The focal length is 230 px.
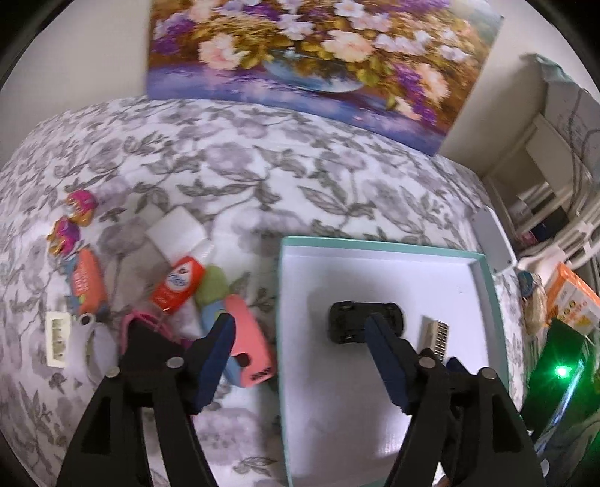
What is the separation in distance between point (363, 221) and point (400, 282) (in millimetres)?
82

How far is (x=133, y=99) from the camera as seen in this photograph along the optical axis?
29.0 centimetres

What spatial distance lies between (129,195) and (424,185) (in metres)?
0.42

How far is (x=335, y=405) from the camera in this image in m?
0.16

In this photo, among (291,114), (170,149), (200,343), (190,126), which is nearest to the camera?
(200,343)

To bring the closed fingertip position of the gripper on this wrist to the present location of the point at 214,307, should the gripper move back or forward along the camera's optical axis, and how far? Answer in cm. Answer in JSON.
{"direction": "forward", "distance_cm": 3.2}

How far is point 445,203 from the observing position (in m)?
0.31

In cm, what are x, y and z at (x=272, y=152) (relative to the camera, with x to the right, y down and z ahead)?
(-3.2, -12.8, 25.9)

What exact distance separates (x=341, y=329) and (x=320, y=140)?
10.43 inches

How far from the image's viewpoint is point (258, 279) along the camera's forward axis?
199mm

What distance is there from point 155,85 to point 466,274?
60.5cm

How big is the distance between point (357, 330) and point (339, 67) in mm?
373

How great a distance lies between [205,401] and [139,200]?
8.94 inches

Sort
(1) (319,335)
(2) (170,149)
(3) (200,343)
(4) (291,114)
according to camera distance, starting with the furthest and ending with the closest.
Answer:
(4) (291,114) > (2) (170,149) > (1) (319,335) > (3) (200,343)

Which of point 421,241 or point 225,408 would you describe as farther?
point 421,241

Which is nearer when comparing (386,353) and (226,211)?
(386,353)

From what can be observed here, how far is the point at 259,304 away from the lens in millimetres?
190

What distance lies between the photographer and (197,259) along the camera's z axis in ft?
0.59

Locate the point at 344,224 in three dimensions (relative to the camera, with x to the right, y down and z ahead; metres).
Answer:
(0.050, -0.036, 0.248)

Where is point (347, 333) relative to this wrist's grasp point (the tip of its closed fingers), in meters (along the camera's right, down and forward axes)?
(0.038, 0.024, 0.037)

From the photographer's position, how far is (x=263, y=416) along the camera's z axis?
149 mm

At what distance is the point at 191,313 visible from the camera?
17.3cm

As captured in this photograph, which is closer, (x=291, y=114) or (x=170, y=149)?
(x=170, y=149)

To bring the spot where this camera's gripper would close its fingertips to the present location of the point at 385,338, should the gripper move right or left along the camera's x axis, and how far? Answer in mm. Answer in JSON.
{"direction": "right", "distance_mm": 38}

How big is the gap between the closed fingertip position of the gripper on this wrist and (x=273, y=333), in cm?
6.2

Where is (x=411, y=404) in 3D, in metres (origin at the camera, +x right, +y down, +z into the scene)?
(0.039, 0.052, 0.061)

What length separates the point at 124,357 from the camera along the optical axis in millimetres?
107
